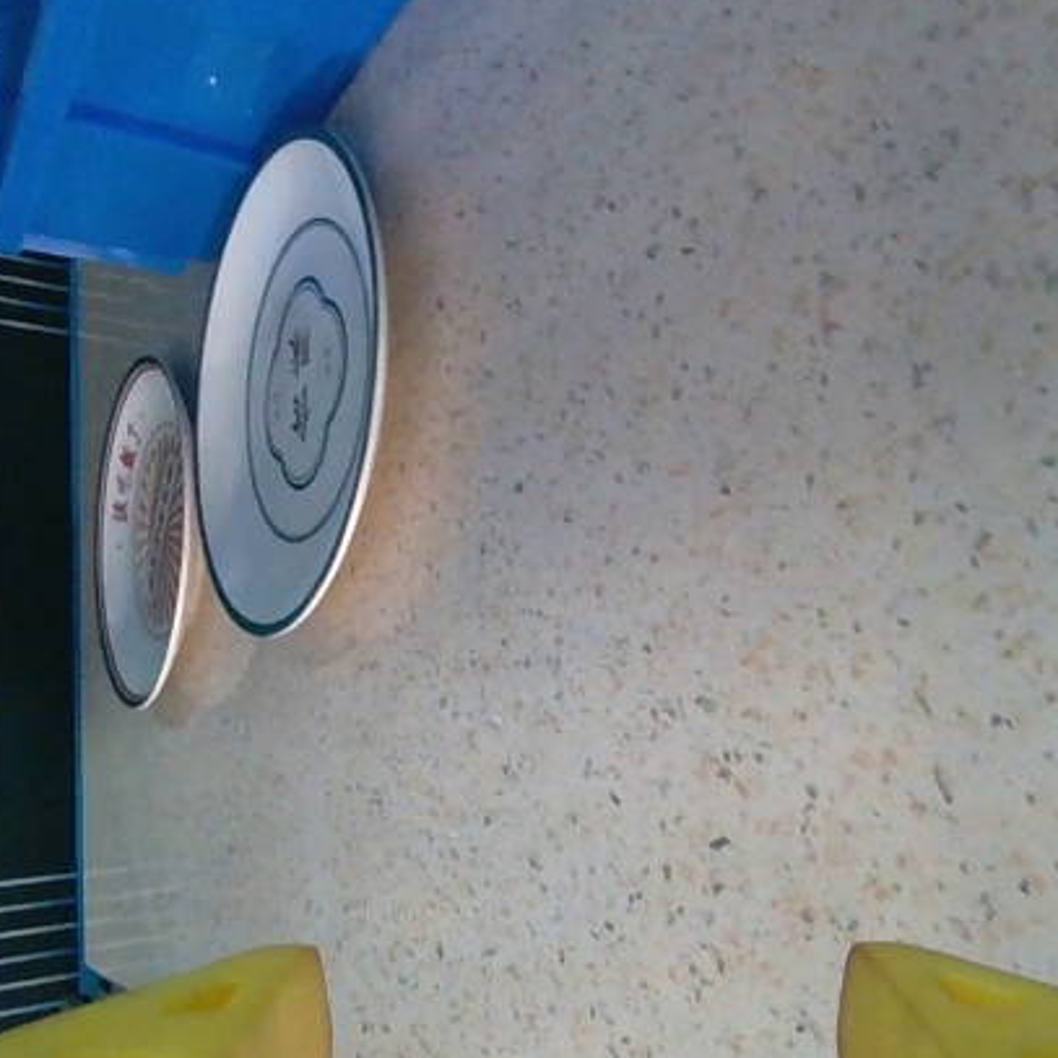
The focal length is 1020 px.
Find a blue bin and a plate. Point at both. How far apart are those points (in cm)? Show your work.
Blue bin: at (139, 100), depth ~ 35.2 cm
Plate: at (295, 315), depth ~ 38.5 cm
Gap in the image plane ~ 8.1 cm
Depth gap = 38.5 - 35.2 = 3.3 cm
Distance = sqrt(gap in the image plane**2 + depth gap**2) = sqrt(8.1**2 + 3.3**2) = 8.7 cm
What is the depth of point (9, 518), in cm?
76.7
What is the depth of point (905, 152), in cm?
17.6
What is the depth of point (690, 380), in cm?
21.8
